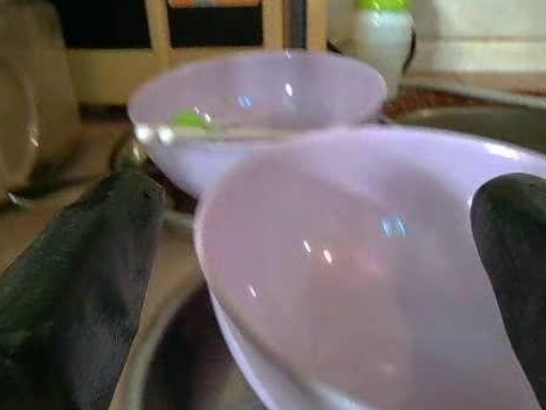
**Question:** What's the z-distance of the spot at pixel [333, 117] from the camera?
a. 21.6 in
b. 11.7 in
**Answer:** b

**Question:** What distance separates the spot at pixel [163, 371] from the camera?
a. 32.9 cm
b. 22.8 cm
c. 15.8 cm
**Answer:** c

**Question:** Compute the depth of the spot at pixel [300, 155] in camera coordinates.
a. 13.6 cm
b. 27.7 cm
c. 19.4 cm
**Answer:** c

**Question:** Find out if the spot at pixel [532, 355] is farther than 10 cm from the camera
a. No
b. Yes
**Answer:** a

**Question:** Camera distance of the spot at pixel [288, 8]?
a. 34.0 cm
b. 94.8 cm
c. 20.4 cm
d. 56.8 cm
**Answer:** a

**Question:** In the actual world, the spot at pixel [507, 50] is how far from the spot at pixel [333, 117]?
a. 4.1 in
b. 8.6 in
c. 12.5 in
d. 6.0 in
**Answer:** c

